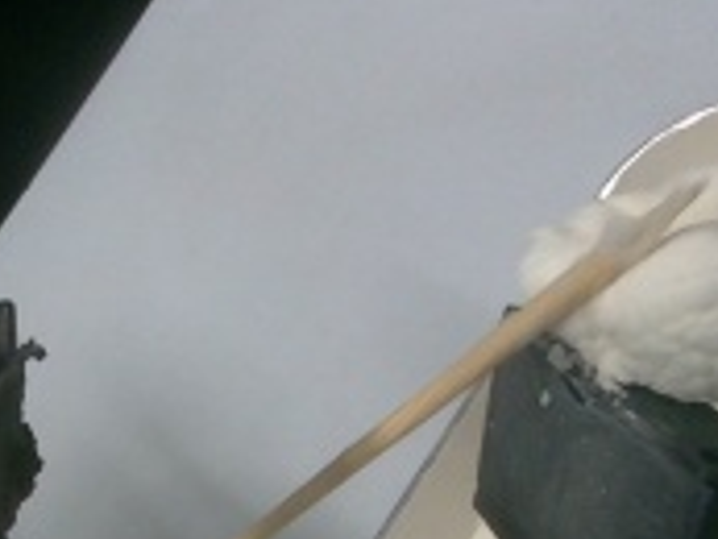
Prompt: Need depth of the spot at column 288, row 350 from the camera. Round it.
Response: Measured from the camera, the spot at column 288, row 350 is 27 centimetres away.

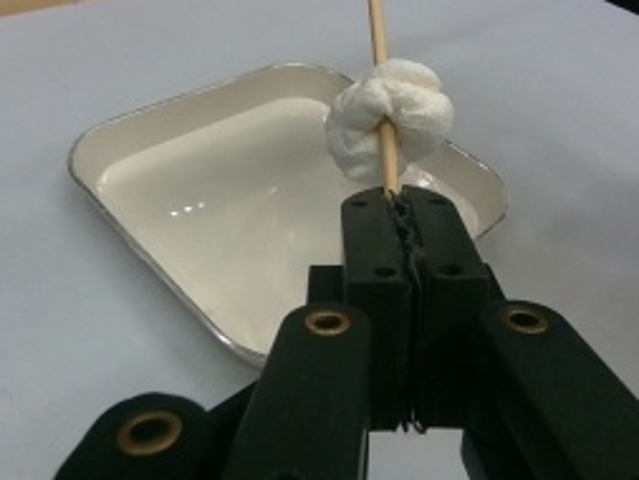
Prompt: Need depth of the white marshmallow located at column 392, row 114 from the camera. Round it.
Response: Measured from the camera, the white marshmallow located at column 392, row 114 is 14 centimetres away.

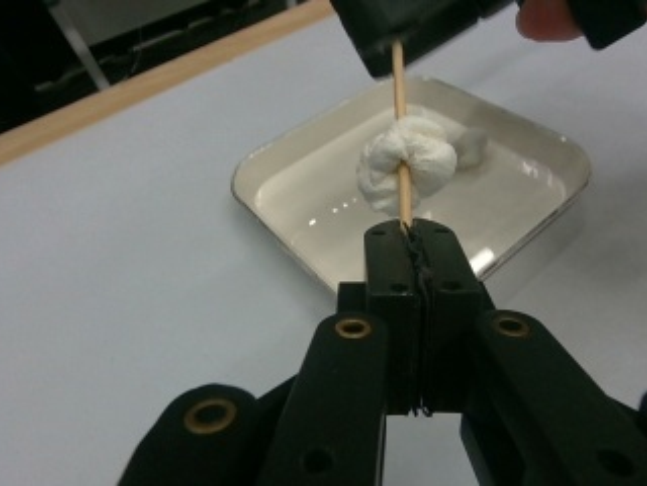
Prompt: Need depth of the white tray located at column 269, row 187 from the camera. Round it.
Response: Measured from the camera, the white tray located at column 269, row 187 is 27 centimetres away.

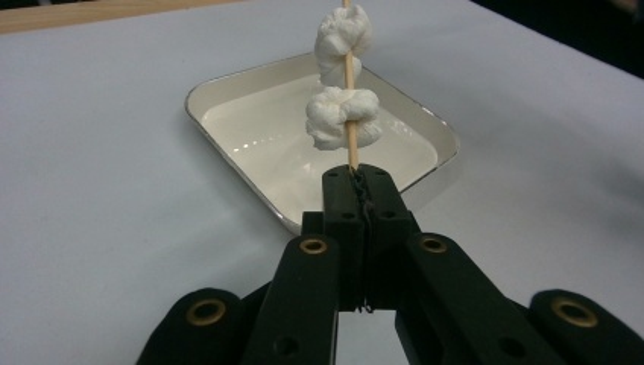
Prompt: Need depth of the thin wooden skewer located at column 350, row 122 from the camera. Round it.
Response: Measured from the camera, the thin wooden skewer located at column 350, row 122 is 14 centimetres away.

